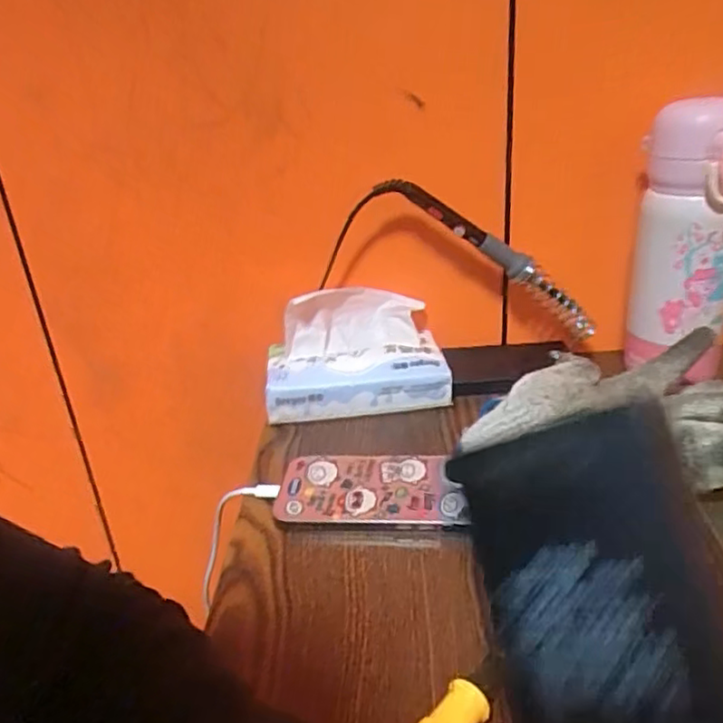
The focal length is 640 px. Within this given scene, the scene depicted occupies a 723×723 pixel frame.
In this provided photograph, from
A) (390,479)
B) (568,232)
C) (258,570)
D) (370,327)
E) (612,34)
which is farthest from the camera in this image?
(568,232)

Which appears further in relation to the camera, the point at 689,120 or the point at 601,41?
the point at 689,120

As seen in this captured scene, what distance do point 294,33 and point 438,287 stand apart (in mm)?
282

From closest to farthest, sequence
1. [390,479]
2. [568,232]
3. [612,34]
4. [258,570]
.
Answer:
[612,34] → [258,570] → [390,479] → [568,232]

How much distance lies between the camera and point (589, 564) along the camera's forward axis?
11.6 centimetres

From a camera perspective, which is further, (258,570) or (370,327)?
(370,327)

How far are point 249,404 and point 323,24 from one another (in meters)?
0.423

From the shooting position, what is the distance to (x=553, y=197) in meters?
0.622

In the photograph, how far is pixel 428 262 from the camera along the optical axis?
59.3 centimetres

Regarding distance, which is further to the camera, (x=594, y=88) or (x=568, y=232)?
(x=568, y=232)

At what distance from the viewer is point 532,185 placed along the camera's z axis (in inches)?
24.29

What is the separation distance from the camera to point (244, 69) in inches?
18.82

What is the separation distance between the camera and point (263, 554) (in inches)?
15.78

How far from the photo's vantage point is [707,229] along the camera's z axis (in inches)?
17.31

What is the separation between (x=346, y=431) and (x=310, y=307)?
111mm

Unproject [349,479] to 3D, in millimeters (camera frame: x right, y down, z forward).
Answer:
(-8, 82, 444)

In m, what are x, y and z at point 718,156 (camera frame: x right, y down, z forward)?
(0.226, -0.130, 0.407)

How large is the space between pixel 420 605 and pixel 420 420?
0.194m

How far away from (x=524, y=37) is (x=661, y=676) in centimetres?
33.4

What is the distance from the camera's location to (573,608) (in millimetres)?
117

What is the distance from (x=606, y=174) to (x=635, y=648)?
1.749 ft

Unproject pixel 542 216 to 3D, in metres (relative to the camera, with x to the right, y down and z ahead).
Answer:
(0.185, -0.149, 0.658)

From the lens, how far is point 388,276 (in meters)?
0.612
